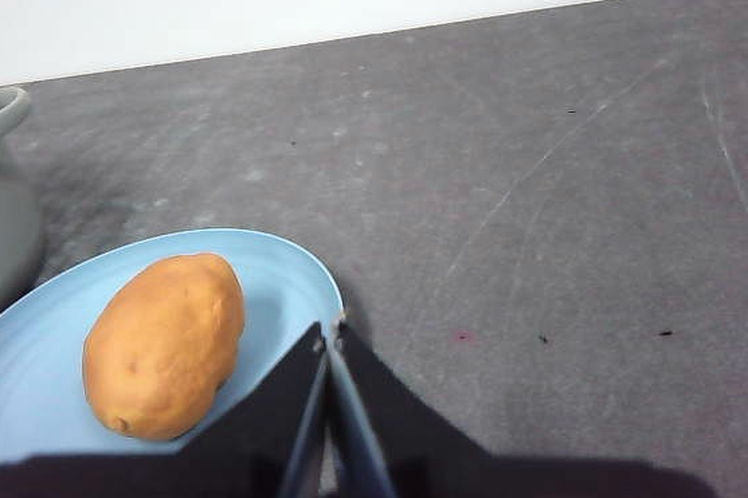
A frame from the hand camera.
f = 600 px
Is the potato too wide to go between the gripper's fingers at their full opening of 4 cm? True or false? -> True
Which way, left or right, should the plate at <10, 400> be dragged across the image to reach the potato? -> right
